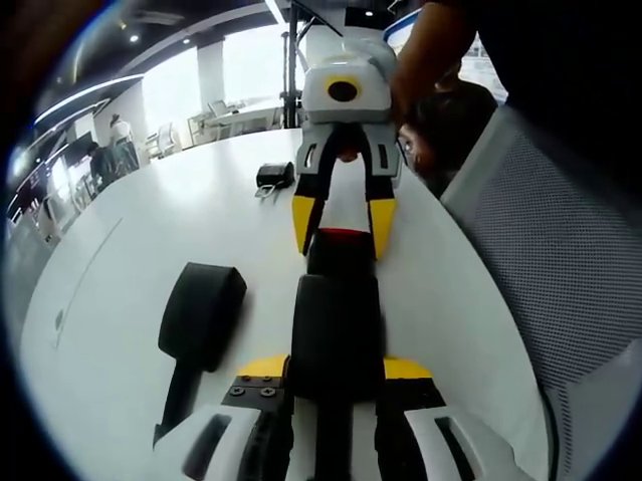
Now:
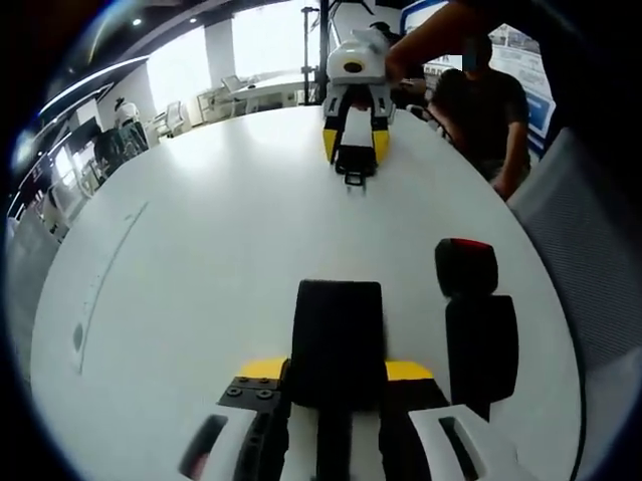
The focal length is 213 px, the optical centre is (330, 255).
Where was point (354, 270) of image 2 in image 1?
[236, 261]
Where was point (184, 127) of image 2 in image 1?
[174, 149]
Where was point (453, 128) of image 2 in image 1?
[420, 142]
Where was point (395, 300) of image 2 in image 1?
[261, 285]
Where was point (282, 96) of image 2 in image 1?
[267, 121]
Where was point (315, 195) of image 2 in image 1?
[233, 206]
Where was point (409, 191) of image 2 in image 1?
hidden
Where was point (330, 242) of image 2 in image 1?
[227, 241]
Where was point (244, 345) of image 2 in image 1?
[151, 314]
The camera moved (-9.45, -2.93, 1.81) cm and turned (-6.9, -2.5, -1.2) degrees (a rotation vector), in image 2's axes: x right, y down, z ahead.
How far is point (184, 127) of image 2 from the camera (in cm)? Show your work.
Same point in image 1: (174, 149)
Lens distortion: too large to triangulate
Depth by eye ≈ 327.2 cm
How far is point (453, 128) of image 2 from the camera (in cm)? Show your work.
Same point in image 1: (420, 142)
Lens distortion: too large to triangulate
Depth by eye ≈ 69.7 cm
